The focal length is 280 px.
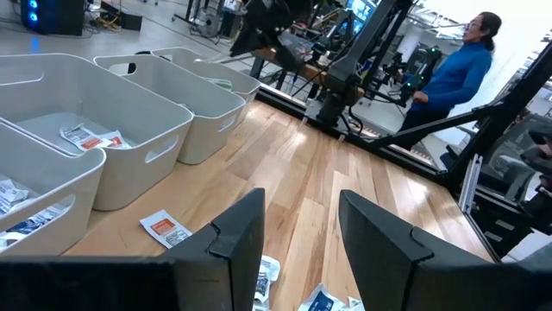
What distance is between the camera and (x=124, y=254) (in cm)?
24.5

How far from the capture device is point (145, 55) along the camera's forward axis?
18.48 inches

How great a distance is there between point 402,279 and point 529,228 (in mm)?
984

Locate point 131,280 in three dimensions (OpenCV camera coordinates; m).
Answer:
(-0.018, 0.015, 0.035)

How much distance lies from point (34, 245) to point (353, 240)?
0.730 ft

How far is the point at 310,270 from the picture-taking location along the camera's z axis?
1.022 feet

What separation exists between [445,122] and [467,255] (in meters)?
0.757

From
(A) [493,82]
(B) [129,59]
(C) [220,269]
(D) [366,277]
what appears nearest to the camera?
(C) [220,269]

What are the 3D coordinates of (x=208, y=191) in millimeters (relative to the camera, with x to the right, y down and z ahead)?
(-91, 43, 363)

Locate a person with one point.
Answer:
[456, 70]

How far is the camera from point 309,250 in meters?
0.339

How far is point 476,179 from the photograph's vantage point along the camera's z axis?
690mm

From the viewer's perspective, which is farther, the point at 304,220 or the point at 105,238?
the point at 304,220

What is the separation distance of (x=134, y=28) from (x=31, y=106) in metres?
4.099

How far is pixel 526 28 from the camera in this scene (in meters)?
2.764

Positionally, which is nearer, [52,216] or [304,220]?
[52,216]

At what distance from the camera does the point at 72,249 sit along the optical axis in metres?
0.231

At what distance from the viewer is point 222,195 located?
367mm
